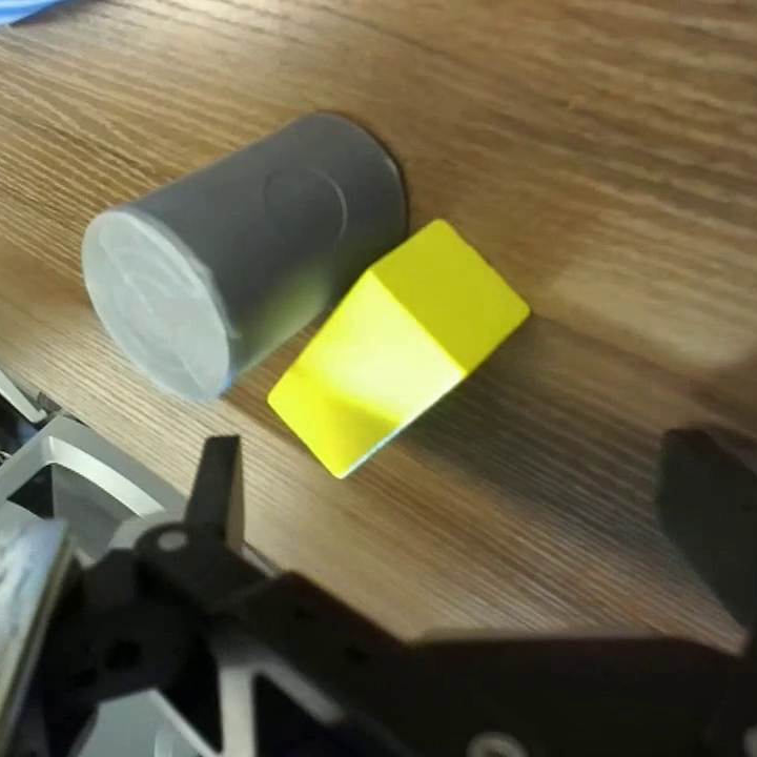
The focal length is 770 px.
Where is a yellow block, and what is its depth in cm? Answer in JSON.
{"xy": [394, 347], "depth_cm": 16.0}
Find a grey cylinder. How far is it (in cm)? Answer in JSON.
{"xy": [284, 231], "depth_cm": 15.1}
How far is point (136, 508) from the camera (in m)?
0.94
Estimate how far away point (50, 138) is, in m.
0.26
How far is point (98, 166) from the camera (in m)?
0.25
